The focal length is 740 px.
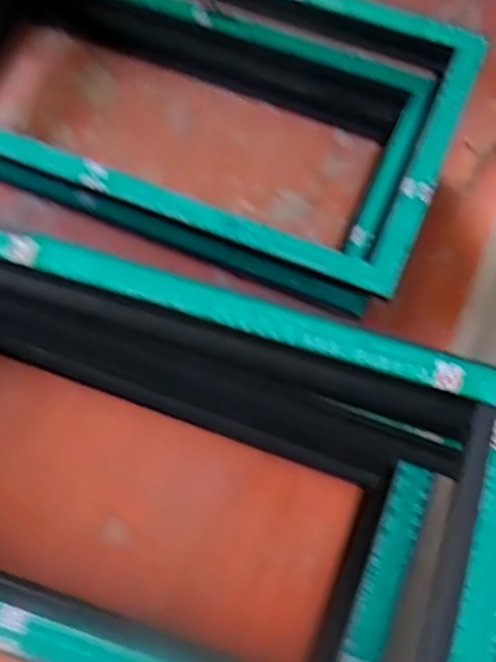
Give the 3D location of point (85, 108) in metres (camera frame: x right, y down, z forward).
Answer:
(-0.344, -0.468, 1.571)

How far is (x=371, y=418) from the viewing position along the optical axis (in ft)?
3.381

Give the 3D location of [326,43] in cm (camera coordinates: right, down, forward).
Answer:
(15.2, -55.8, 147.9)

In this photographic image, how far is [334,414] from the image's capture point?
41.71 inches

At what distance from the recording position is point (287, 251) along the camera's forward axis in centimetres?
121.4

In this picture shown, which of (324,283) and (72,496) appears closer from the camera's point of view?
(72,496)

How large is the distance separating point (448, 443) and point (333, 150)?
30.06 inches

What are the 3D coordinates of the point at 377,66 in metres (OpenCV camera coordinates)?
(0.248, -0.510, 1.467)

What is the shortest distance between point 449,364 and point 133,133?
0.915 metres

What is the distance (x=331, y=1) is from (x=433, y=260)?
525 millimetres

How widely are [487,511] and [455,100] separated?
78.9 cm

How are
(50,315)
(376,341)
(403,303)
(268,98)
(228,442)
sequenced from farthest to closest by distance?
(268,98) → (403,303) → (228,442) → (50,315) → (376,341)

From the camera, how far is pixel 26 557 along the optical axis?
3.594 ft

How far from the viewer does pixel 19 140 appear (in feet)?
4.220

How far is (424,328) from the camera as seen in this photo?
1.478m

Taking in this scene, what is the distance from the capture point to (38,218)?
1.500 metres

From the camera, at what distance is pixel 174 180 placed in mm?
1533

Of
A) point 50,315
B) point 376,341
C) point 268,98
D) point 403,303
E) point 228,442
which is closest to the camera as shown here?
point 376,341

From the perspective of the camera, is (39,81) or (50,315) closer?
(50,315)

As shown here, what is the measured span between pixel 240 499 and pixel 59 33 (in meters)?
1.105

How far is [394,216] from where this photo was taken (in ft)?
4.094

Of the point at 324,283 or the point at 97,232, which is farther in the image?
the point at 97,232

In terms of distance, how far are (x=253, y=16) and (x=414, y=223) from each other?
1.888 ft
